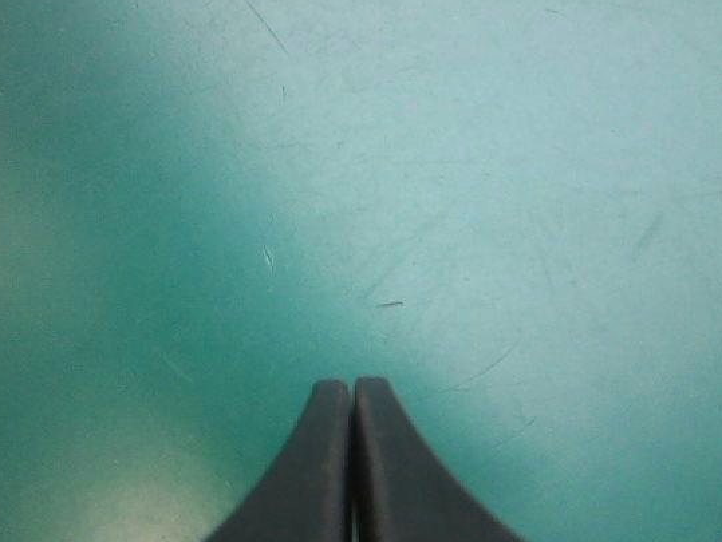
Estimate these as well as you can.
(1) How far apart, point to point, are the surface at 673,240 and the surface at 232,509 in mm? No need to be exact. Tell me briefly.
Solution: Roughly 188mm in a straight line.
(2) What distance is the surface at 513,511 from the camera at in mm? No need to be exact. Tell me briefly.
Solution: The camera is 235mm from the surface at 513,511.
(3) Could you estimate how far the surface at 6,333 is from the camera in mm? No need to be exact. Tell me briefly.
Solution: 258mm from the camera.
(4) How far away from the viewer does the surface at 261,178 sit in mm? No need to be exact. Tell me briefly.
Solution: Estimated at 262mm.
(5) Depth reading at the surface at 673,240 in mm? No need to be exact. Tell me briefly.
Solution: I'd estimate 247mm.
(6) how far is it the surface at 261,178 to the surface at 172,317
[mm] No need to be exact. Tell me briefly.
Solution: Roughly 65mm in a straight line.
